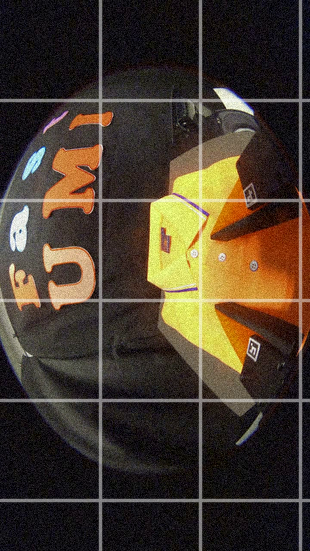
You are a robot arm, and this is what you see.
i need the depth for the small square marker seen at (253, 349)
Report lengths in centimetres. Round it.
approx. 6 cm
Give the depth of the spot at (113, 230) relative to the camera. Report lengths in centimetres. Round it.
approx. 60 cm
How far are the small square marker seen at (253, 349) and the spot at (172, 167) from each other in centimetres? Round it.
approx. 32 cm
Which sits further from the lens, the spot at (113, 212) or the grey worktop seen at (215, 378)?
the spot at (113, 212)
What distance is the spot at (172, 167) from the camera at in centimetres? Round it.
approx. 24 cm
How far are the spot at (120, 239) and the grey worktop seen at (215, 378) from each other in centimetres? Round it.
approx. 66 cm
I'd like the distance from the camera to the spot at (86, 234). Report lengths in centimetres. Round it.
approx. 53 cm
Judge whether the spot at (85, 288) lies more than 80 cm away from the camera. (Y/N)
N
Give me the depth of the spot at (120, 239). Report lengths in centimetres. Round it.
approx. 63 cm
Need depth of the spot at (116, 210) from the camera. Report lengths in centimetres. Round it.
approx. 58 cm
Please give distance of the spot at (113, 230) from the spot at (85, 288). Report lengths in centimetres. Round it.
approx. 32 cm
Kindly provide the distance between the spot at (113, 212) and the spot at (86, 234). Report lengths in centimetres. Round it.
approx. 17 cm
